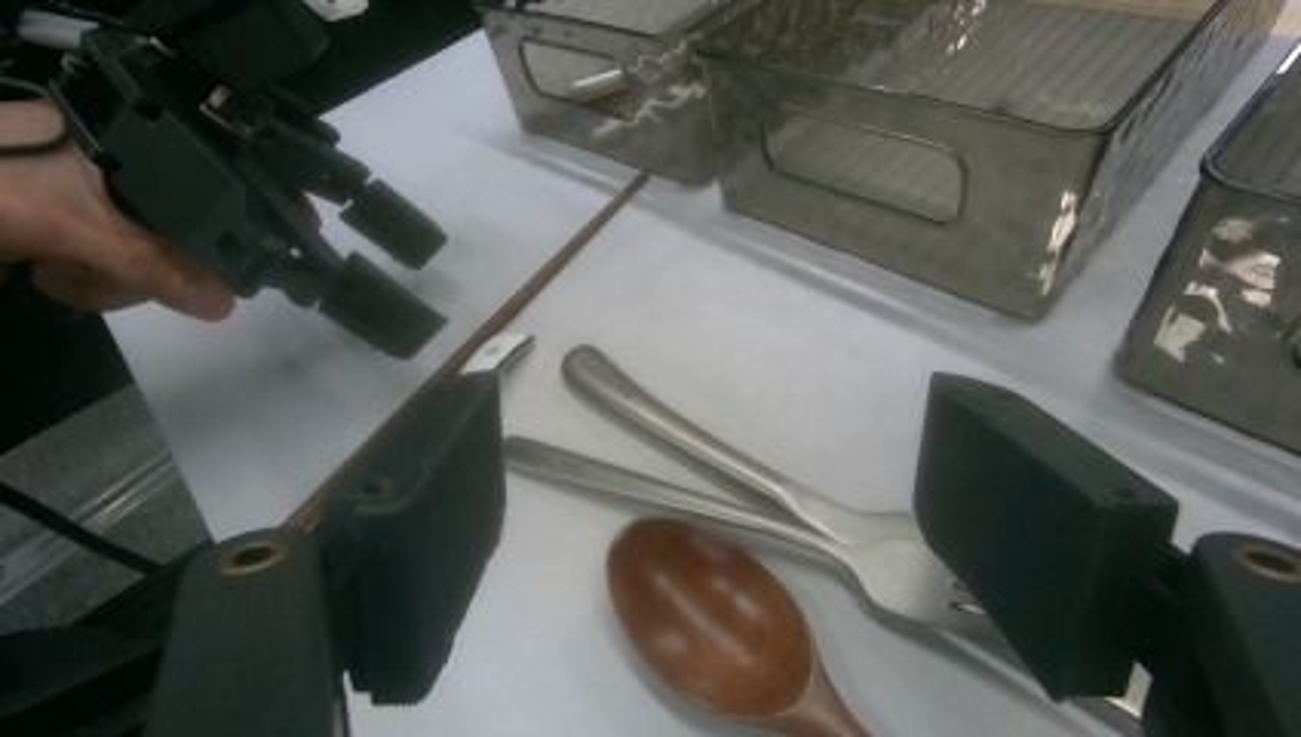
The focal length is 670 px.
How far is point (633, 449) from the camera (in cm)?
23.7
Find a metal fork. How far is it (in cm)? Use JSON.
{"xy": [691, 446], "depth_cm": 23.1}
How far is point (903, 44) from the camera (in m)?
0.379
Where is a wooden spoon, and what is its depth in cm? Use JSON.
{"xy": [707, 612], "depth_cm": 17.2}
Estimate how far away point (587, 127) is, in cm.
36.1
